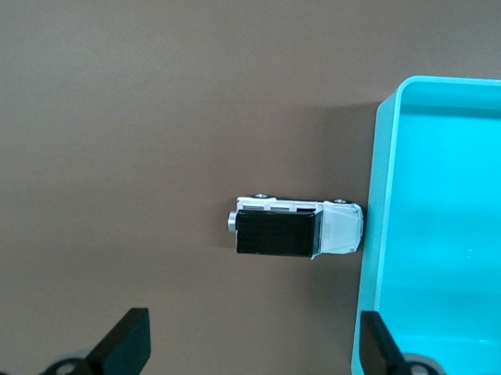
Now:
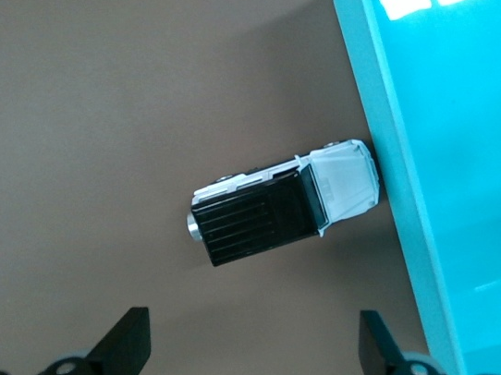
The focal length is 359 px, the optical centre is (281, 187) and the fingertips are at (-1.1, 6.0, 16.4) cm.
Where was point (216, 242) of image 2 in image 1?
[245, 238]
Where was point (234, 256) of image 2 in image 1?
[252, 251]
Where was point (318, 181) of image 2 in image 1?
[323, 223]
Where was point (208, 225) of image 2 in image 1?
[244, 226]
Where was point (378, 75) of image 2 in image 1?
[386, 167]
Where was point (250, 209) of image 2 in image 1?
[275, 225]
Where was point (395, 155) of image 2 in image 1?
[377, 224]
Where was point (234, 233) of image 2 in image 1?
[259, 236]
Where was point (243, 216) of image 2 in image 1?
[269, 228]
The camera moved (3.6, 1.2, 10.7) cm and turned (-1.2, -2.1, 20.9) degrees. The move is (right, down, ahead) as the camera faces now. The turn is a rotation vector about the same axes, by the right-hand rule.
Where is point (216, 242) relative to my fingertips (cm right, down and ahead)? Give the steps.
Match in image 1: (245, 238)
Lens distortion: small
Without the rotation = (245, 238) rotated by (1.2, 2.1, -20.9) degrees = (277, 237)
Disparity in x = 277 − 216 = 61 px
Pixels from centre = 277 − 281 = -4 px
Depth = (focal length × move right − pixels from centre × move ahead) ÷ disparity = (359 × 3.6 − (-4) × 10.7) ÷ 61 = (1292.4 − (-42.8)) ÷ 61 = 1335.2 ÷ 61 = 21.9 cm
Right of the camera = (x − centre x) × depth ÷ focal length = (216 − 281) × 21.9 ÷ 359 = -4.0 cm
Down from the camera = (y − centre y) × depth ÷ focal length = (242 − 187) × 21.9 ÷ 359 = 3.4 cm
From the fingertips = (right, down, depth) − fingertips = (-4.0, 3.4, 21.9) − (-1.1, 6.0, 16.4) = (-2.9, -2.6, 5.5) cm
Would closing now pinch that exact spot? no
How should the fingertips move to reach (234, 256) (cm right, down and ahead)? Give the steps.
Match in image 1: (252, 251)
Lens distortion: small
Without the rotation = (252, 251) rotated by (1.2, 2.1, -20.9) degrees = (288, 247)
Disparity in x = 288 − 234 = 54 px
Pixels from centre = 288 − 281 = 7 px
Depth = (focal length × move right − pixels from centre × move ahead) ÷ disparity = (359 × 3.6 − 7 × 10.7) ÷ 54 = (1292.4 − 74.9) ÷ 54 = 1217.5 ÷ 54 = 22.5 cm
Right of the camera = (x − centre x) × depth ÷ focal length = (234 − 281) × 22.5 ÷ 359 = -2.9 cm
Down from the camera = (y − centre y) × depth ÷ focal length = (256 − 187) × 22.5 ÷ 359 = 4.3 cm
From the fingertips = (right, down, depth) − fingertips = (-2.9, 4.3, 22.5) − (-1.1, 6.0, 16.4) = (-1.8, -1.7, 6.1) cm
Would closing now pinch that exact spot? no
